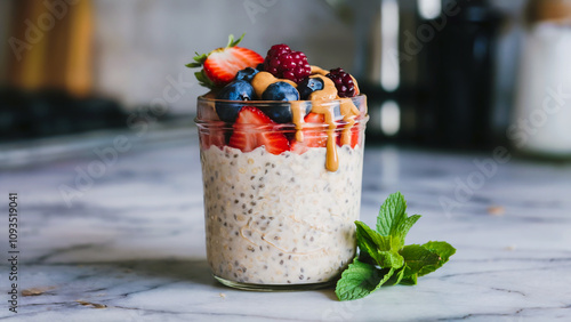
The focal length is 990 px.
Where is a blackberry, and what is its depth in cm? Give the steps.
Position in the image: (287, 63)
Edges: (267, 55), (310, 73)
Apparent span = √((310 - 267)² + (73 - 55)²) = 47 px
True span ≈ 2.1 cm
Depth = focal length × true span / apparent span = 990 × 2.1 / 47 = 44.2 cm
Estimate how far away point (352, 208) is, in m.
0.481
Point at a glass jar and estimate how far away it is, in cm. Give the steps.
Position in the image: (280, 193)
Edges: (268, 289), (291, 102)
Apparent span = √((291 - 268)² + (289 - 102)²) = 188 px
True span ≈ 8.8 cm
Depth = focal length × true span / apparent span = 990 × 8.8 / 188 = 46.3 cm
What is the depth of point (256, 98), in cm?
45.9
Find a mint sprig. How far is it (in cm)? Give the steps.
Position in the image: (389, 254)
Edges: (336, 294), (419, 217)
Apparent span = √((419 - 336)² + (294 - 217)²) = 113 px
True span ≈ 5.5 cm
Depth = focal length × true span / apparent span = 990 × 5.5 / 113 = 48.2 cm
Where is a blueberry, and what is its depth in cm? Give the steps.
Position in the image: (233, 95)
Edges: (220, 119), (246, 81)
Apparent span = √((246 - 220)² + (119 - 81)²) = 46 px
True span ≈ 2.1 cm
Depth = focal length × true span / apparent span = 990 × 2.1 / 46 = 45.2 cm
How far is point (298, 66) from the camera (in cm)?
46.2
